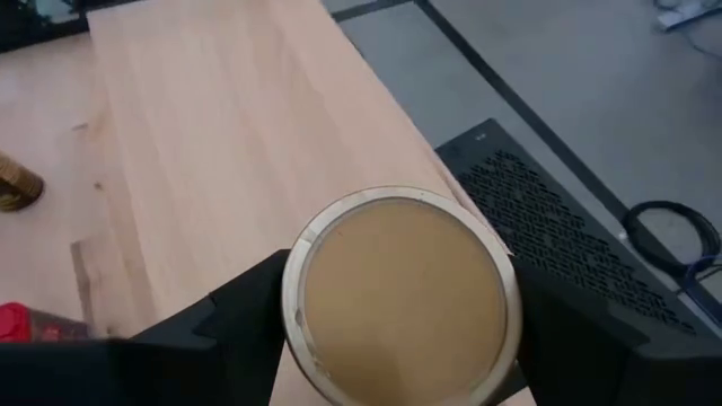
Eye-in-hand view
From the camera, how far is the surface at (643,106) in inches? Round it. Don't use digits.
Sixty-one inches
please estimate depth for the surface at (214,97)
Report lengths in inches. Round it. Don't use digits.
Eleven inches
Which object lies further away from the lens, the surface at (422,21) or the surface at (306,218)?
The surface at (422,21)
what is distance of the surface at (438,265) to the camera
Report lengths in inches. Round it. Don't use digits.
Four inches
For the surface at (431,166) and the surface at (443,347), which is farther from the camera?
The surface at (431,166)
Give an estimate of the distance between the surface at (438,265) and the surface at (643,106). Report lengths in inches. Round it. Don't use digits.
Seventy-six inches
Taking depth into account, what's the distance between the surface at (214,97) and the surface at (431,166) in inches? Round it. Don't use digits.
Seven inches
